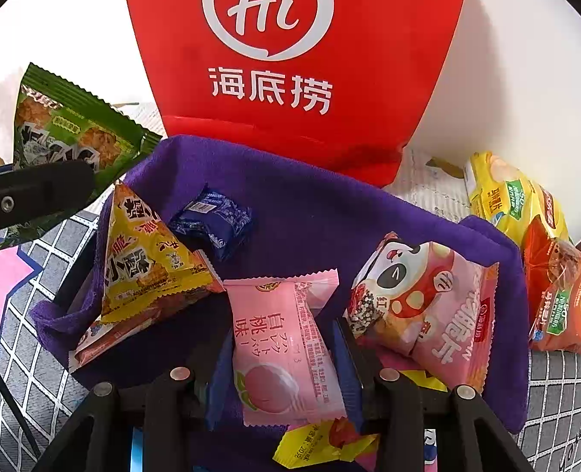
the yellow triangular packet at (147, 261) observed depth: 13.2 centimetres.
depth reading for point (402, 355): 11.5 centimetres.
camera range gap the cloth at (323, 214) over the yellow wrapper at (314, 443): 9.9 centimetres.
